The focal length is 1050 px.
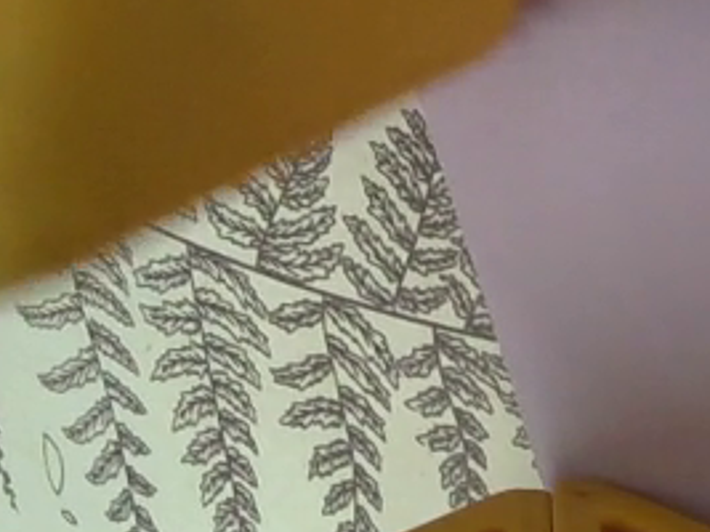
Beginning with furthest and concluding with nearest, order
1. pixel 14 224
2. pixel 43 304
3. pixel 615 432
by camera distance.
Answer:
pixel 43 304
pixel 615 432
pixel 14 224

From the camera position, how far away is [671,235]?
3.27 inches

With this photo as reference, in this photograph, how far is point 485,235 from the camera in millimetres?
97

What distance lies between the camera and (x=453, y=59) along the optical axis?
0.07m

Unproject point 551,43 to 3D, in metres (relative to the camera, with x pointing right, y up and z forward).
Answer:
(0.017, 0.019, 0.088)

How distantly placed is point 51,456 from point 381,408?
6.2cm

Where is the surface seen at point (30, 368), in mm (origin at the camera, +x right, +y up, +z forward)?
(-43, -13, 153)

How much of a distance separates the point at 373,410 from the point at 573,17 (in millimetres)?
47

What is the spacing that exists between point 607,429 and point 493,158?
1.03 inches

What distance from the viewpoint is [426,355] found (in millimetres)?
105

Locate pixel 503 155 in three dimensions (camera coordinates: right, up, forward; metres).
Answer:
(0.013, 0.010, 0.094)

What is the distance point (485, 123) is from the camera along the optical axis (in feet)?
0.31

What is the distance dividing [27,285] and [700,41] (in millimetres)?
54

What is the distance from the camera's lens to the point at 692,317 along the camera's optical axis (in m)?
0.08

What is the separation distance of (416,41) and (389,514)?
63 mm

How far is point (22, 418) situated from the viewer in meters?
0.16

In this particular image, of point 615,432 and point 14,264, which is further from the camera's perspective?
point 615,432

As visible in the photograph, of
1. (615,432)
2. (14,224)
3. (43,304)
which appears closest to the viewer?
(14,224)

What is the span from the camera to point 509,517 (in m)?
0.09

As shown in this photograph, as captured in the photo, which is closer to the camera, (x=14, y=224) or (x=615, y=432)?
(x=14, y=224)

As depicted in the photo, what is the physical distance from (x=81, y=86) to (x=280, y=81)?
0.038 feet

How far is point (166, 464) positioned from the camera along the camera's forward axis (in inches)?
5.36
